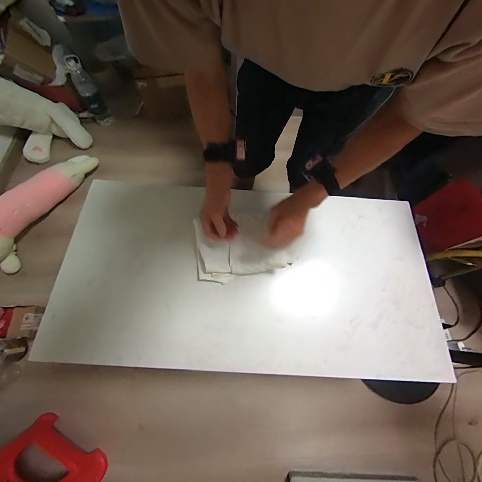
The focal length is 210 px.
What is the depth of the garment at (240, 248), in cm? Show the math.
Edge pixels: (196, 257), (296, 258)
True span ≈ 26.6 cm
Span in the image = √((296 − 196)² + (258 − 257)²) = 100 px
Depth = focal length × true span ÷ span in the image = 210 × 26.6 ÷ 100 = 55.9 cm
